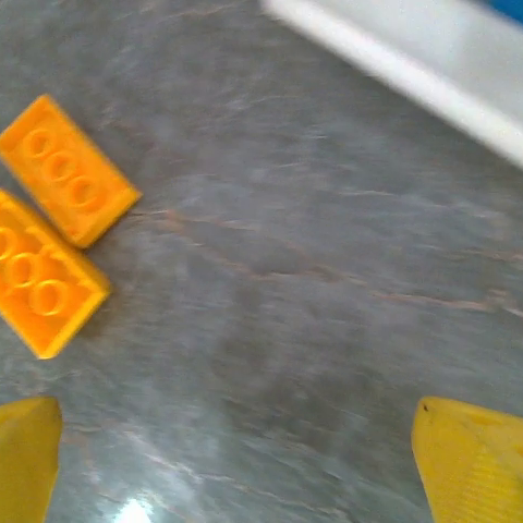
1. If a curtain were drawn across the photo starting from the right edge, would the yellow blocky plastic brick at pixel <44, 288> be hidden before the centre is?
no
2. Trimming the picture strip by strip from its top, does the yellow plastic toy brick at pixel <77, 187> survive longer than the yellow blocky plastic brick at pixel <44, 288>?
no
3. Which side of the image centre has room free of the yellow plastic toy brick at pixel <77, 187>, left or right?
right
